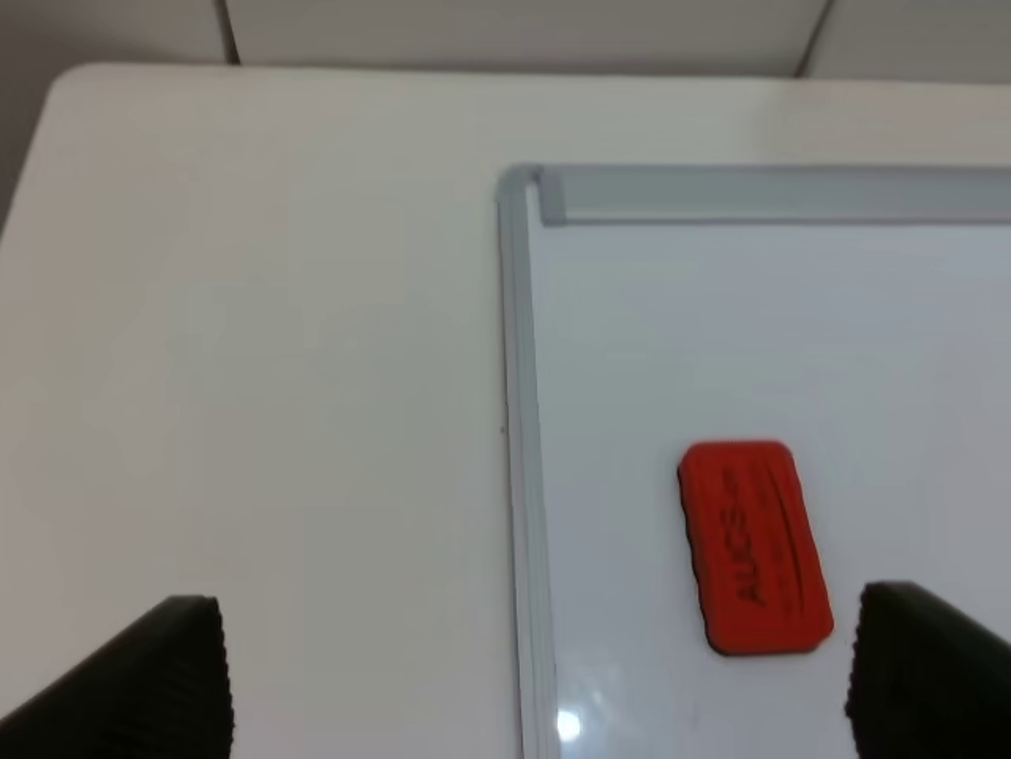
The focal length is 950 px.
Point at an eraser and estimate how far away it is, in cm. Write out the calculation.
Position in the image: (763, 593)
Edges: (734, 441), (774, 651)
Apparent size = sqrt((774 - 734)**2 + (651 - 441)**2) = 214 px
Real size ~ 11.3 cm
Depth = focal length * real size / apparent size = 950 * 11.3 / 214 = 50.2 cm
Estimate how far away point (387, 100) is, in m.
0.660
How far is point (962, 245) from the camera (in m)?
0.624
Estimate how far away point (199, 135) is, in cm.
63.1
